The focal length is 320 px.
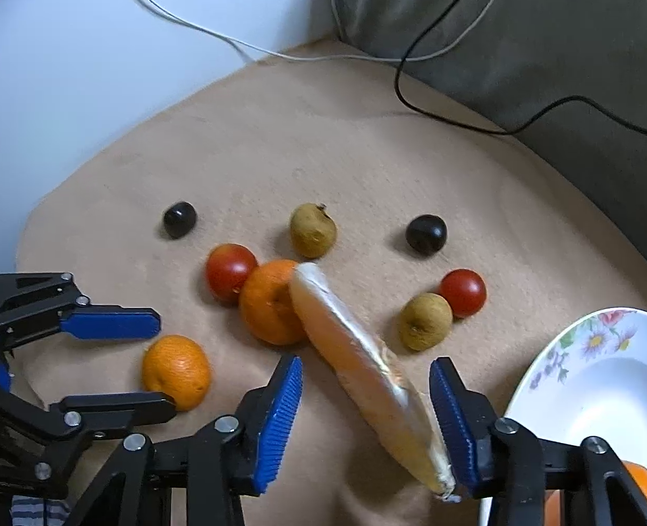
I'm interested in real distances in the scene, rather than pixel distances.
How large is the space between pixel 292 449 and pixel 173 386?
6.1cm

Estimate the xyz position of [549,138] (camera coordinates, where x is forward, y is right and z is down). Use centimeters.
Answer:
(20.0, 17.9, -10.6)

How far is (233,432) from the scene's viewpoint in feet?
0.24

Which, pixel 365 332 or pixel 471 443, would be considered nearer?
pixel 471 443

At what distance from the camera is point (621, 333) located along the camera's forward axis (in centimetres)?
11.1

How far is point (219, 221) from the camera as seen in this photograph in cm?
20.6

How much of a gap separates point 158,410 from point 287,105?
264 millimetres

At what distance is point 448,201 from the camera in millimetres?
197

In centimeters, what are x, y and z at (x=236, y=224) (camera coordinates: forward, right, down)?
(20.3, -5.7, -2.5)

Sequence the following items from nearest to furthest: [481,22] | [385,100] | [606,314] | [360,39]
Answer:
[606,314] → [481,22] → [385,100] → [360,39]

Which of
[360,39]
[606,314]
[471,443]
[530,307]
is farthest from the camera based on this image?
[360,39]

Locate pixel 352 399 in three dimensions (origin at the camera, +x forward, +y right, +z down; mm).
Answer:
(135, 12, 61)

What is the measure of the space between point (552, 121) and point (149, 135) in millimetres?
372

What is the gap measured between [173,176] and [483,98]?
0.908ft

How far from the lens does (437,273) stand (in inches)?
6.71

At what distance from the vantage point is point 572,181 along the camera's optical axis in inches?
7.85

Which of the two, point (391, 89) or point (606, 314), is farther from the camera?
point (391, 89)

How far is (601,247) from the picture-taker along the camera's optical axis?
0.17 m

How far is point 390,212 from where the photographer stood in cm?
19.6

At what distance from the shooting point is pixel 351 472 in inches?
4.76

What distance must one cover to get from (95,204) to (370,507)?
0.31 m

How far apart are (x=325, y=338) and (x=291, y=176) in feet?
0.44
